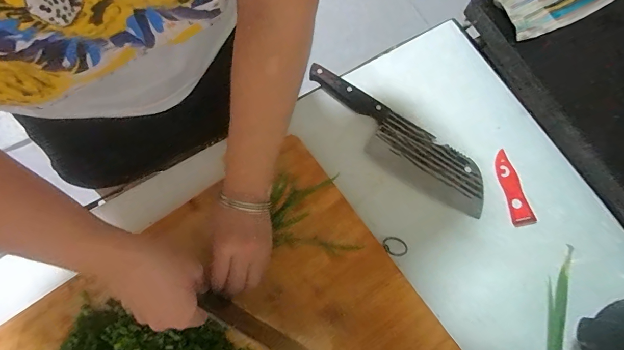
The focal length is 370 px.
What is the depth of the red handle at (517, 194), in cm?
50.4
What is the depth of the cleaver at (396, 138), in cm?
51.4
